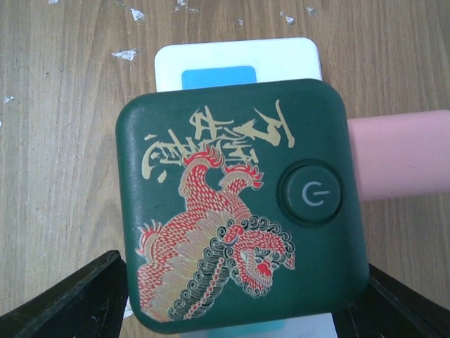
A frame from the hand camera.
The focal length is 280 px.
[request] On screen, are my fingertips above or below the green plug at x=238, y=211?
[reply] below
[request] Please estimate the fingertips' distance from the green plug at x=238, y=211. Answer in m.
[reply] 0.04
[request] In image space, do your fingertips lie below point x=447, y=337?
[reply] no
